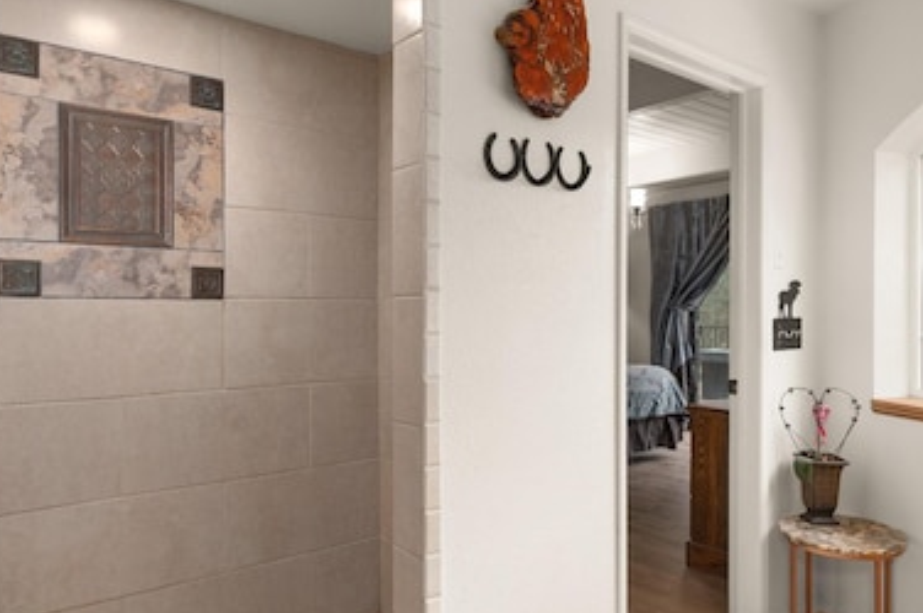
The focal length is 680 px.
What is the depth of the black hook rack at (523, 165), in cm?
180.2
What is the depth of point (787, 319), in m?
2.621
